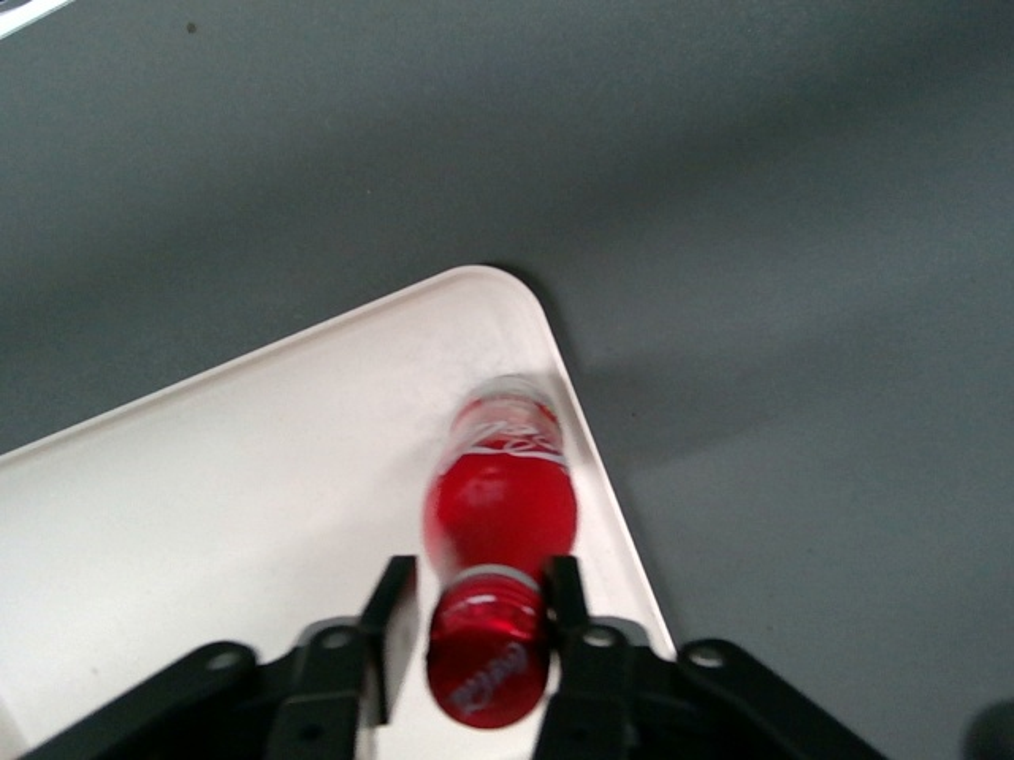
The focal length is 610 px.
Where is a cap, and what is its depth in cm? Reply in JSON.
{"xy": [487, 657], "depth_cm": 12.4}
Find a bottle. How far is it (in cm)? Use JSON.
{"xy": [501, 505], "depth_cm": 17.4}
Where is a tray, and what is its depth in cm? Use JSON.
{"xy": [238, 505], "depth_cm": 31.8}
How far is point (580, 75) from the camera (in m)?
0.28
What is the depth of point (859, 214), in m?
0.28
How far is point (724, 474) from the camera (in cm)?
30.8
